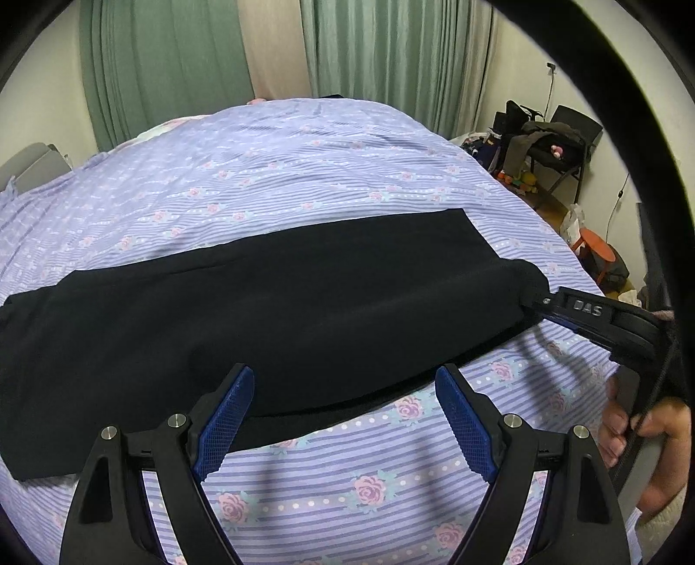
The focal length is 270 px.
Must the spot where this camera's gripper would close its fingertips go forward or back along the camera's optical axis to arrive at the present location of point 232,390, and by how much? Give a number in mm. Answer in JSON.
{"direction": "back", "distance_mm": 39}

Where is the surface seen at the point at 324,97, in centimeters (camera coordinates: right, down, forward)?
(-13.7, -127.1, 139.1)

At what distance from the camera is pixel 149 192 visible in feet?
1.175

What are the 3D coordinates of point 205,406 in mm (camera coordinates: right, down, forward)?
(-49, 40, 80)

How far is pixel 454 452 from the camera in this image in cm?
14.5

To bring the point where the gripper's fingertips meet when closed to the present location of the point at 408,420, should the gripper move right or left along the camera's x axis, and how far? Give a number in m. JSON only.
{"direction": "right", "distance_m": 0.042}

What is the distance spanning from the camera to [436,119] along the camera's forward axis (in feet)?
5.794

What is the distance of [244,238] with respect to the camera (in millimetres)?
267

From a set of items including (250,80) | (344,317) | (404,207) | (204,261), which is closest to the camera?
(344,317)

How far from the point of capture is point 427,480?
0.438ft

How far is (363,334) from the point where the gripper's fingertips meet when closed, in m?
0.056

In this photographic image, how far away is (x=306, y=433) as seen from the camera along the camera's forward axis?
154mm

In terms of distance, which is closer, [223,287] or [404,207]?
[223,287]

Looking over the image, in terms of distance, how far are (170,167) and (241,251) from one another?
38.2cm

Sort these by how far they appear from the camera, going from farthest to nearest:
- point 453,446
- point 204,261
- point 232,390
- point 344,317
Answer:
point 204,261 → point 344,317 → point 453,446 → point 232,390

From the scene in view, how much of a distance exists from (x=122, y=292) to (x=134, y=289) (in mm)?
17

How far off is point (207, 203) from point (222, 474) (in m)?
0.325

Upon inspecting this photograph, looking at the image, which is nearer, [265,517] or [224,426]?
[224,426]

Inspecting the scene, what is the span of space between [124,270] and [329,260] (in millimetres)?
241

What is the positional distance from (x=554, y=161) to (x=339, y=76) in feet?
5.079

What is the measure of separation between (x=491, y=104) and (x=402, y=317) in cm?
250.1

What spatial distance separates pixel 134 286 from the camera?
0.707 feet

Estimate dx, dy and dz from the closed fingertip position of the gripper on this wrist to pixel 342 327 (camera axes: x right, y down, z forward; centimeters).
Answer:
(-0.2, -1.1, 5.9)

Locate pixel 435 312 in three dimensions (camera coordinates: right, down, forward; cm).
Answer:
(6.7, 1.4, 19.2)

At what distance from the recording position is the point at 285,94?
1.485 meters

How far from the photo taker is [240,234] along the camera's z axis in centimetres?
27.5

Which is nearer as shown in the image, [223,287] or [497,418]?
[497,418]
